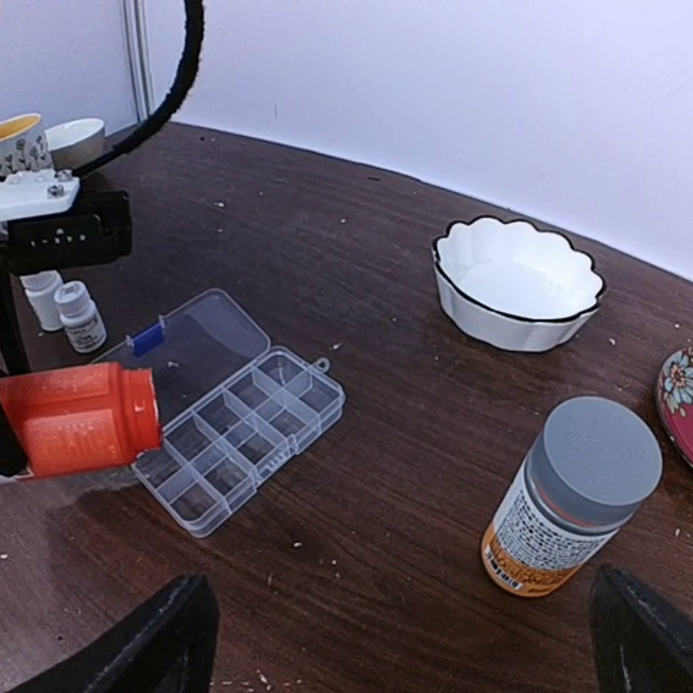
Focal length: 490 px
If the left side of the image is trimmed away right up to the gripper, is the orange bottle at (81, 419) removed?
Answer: Yes.
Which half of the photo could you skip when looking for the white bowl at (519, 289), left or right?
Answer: Left.
